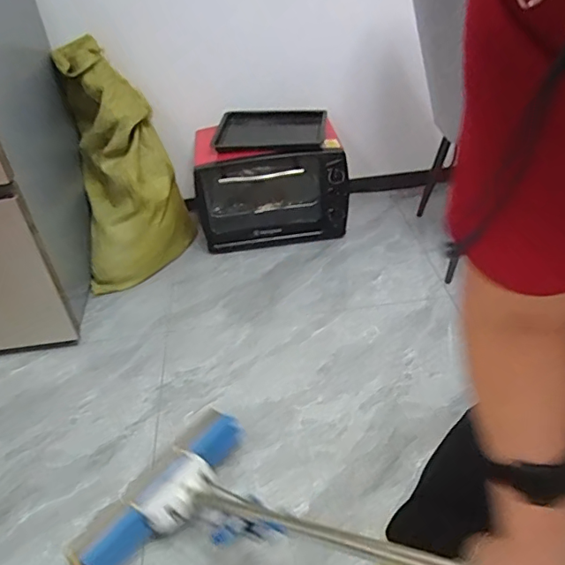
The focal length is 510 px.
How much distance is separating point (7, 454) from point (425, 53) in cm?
129.3

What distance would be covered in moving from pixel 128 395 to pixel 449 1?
1114 mm

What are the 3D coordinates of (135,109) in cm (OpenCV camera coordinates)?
(-41.1, -48.5, 143.0)

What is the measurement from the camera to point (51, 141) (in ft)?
5.253

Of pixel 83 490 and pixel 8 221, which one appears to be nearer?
pixel 83 490

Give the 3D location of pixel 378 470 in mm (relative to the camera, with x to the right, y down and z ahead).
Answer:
(189, 371, 1007)

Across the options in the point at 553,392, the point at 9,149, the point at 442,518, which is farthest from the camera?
the point at 9,149

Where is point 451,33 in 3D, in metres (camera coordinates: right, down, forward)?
(0.362, -0.532, 1.096)

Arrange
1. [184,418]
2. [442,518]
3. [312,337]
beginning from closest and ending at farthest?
[442,518] < [184,418] < [312,337]

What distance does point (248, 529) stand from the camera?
2.598 feet

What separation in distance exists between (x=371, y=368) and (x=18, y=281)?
3.563 feet

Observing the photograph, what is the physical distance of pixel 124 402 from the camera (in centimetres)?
119.3

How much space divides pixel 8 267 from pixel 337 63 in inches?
46.35

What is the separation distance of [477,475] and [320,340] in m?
0.662

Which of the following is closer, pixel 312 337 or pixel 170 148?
pixel 312 337

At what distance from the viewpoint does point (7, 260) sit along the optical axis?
1496 mm

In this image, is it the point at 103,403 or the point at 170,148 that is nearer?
the point at 103,403

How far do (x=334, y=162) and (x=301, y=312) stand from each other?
1.479 feet

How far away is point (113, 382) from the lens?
48.88 inches

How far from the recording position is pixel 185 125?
5.228ft

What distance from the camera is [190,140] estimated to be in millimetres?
1637

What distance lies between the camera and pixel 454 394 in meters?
1.123

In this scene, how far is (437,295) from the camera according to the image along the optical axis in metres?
1.375
